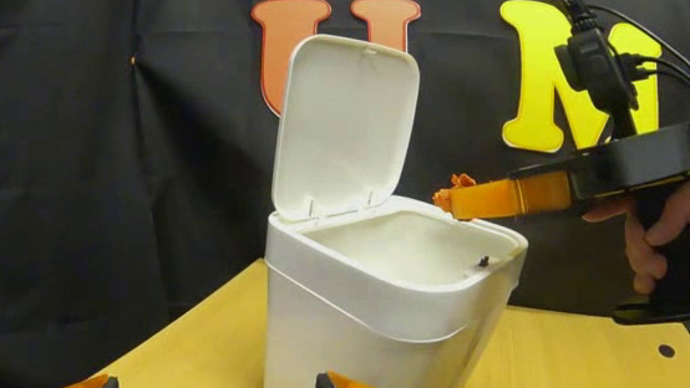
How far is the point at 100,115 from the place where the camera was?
0.666 m

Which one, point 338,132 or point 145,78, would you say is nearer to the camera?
point 338,132

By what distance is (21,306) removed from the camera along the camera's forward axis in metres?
0.581

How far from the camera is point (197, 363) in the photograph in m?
0.481

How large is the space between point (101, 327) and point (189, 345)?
0.407m

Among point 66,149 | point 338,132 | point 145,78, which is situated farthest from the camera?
point 145,78

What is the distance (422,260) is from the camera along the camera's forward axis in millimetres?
463

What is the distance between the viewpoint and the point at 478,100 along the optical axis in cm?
64.6

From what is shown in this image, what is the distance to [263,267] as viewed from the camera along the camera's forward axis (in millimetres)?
809

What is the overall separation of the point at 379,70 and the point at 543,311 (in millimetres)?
621

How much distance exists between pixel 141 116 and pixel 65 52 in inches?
8.93

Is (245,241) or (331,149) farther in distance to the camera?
(245,241)

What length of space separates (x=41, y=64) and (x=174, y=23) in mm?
284

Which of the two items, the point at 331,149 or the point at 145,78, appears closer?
the point at 331,149

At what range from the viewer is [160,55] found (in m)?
0.699

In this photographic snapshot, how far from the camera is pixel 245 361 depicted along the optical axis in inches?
20.00

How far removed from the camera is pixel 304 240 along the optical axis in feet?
1.007

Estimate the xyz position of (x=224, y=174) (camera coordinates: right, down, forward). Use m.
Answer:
(-0.238, -0.046, 0.770)

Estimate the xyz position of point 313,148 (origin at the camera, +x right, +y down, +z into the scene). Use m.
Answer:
(-0.028, -0.047, 0.362)

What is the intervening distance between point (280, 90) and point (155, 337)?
1.768 ft

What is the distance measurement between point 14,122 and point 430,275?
73.5cm

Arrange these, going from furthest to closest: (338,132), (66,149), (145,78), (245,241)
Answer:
(245,241) → (145,78) → (66,149) → (338,132)

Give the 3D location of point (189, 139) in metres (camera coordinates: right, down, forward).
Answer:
(-0.307, -0.129, 0.754)
